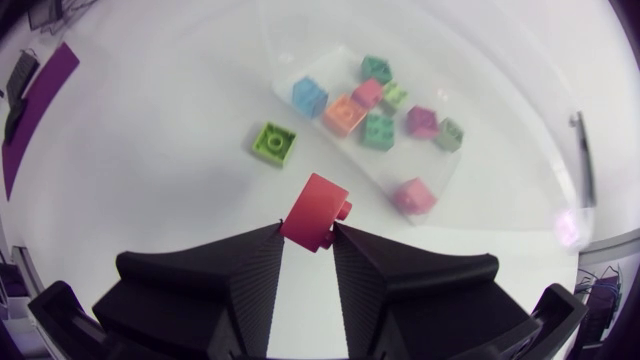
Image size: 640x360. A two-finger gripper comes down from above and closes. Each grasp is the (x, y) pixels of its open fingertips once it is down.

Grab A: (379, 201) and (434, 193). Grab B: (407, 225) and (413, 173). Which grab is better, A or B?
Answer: B

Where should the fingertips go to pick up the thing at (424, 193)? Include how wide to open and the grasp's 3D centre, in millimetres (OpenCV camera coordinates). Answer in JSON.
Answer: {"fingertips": [[413, 226], [419, 175]], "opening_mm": 57, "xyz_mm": [112, 34, 220]}

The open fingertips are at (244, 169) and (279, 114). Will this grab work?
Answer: Yes

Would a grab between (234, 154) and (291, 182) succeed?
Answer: No

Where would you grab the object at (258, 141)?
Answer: [[250, 134], [301, 158]]

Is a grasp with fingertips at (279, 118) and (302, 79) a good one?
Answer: No

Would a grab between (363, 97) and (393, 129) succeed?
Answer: No

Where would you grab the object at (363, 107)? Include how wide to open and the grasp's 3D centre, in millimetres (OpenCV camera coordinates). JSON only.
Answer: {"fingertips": [[331, 98], [398, 126]], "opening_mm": 83, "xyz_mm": [62, -64, 246]}

